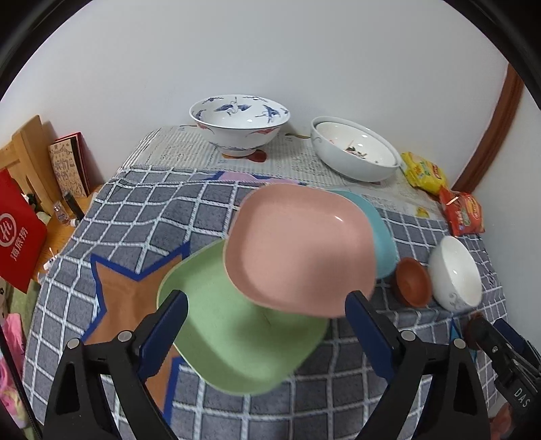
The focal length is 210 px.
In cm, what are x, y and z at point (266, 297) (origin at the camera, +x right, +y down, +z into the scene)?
(0.0, 5.3, 17.6)

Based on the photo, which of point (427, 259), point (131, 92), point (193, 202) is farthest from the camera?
point (131, 92)

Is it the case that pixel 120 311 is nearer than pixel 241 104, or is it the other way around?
pixel 120 311

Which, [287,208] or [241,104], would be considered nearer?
[287,208]

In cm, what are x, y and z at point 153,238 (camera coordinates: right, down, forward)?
(-12.7, 0.3, 21.0)

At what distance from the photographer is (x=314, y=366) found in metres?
0.17

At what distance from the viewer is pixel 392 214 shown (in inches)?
12.66

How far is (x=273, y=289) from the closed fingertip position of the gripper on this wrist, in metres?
0.06

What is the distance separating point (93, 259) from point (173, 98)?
395mm

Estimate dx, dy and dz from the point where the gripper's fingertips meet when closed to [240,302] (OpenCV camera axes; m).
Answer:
(-0.027, 0.032, 0.072)

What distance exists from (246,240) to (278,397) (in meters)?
0.16

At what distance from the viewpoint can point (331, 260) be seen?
20.5cm

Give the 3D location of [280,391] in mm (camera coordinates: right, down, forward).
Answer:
(13, 143, 152)

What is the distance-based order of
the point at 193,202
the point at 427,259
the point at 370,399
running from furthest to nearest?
the point at 427,259 > the point at 193,202 > the point at 370,399

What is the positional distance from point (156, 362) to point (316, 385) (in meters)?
0.16

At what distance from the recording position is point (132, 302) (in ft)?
0.56

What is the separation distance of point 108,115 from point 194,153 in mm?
336

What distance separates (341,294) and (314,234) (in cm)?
7.7

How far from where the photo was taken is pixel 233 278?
6.69 inches

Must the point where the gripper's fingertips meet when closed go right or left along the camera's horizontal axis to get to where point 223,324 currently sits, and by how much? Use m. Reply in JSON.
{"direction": "left", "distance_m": 0.042}

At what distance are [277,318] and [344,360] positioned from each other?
3.34 inches

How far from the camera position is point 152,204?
25.6 cm

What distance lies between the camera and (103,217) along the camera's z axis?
233 mm

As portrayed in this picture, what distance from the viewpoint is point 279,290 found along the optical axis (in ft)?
0.62

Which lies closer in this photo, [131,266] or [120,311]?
[120,311]

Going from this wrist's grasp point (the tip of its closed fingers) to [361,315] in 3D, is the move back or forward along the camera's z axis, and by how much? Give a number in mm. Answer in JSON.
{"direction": "back", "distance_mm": 45}

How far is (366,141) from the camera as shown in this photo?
408 mm
